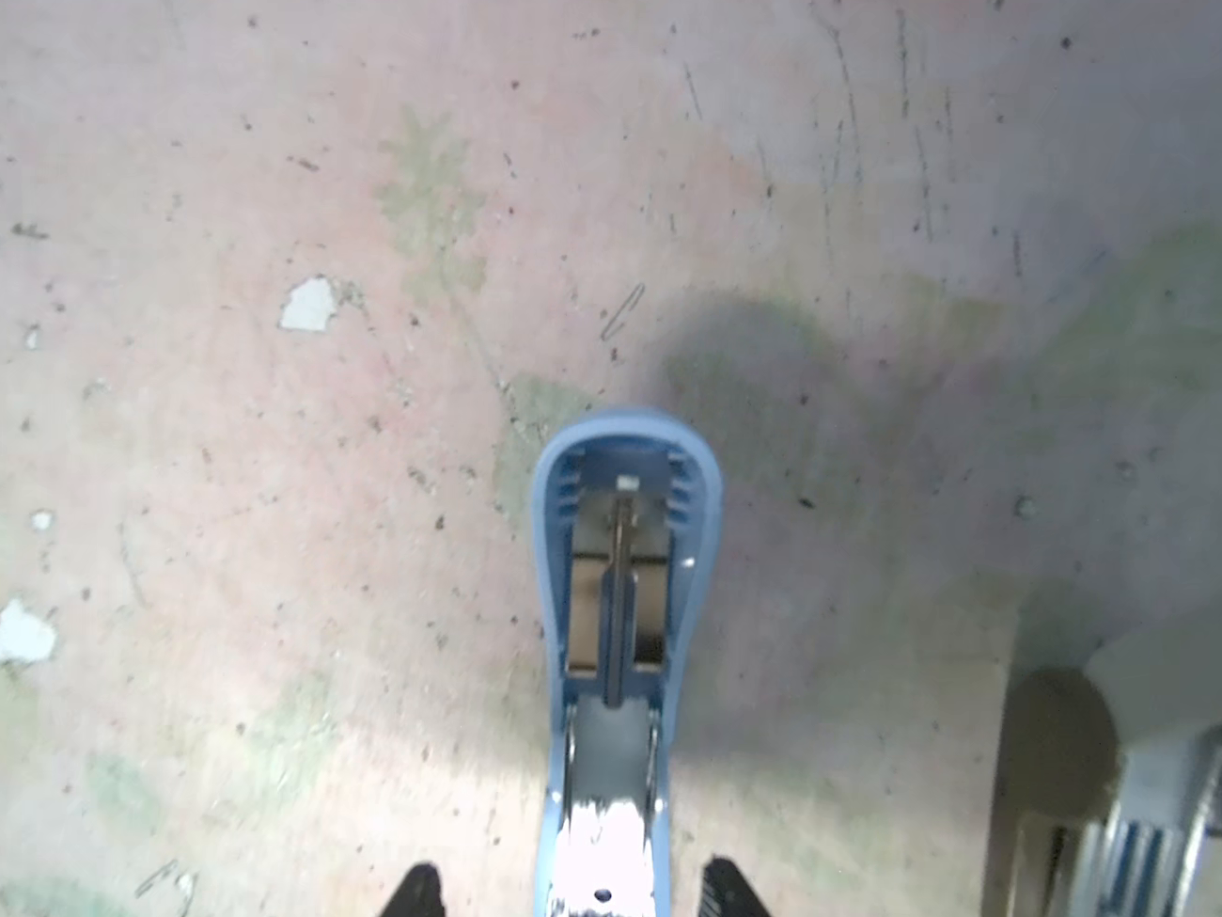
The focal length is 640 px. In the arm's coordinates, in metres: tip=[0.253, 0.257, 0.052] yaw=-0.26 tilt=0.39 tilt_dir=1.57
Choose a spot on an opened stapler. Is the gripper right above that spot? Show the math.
Opened stapler: at (612, 685)
Going straight down, the gripper lands at: (571, 805)
Gap right in the picture ≈ 0.007 m
Gap up in the picture ≈ 0.023 m
Picture right, in the arm's axes = (cos(yaw), sin(yaw)) = (cos(-0.26), sin(-0.26)) = (0.966, -0.257)
Picture up, in the arm's axes = (-sin(yaw), cos(yaw)) = (0.257, 0.966)
Move = gap right × picture right + gap up × picture up = 0.007 × (0.966, -0.257) + 0.023 × (0.257, 0.966) = (0.013, 0.020) m
Goal = tip + move = (0.253, 0.257) + (0.013, 0.020) = (0.266, 0.277) m
Distance to move = √(0.013² + 0.020²) = 0.024 m
Lined up (within 0.02 m)? 0.024 ≥ 0.02, so no
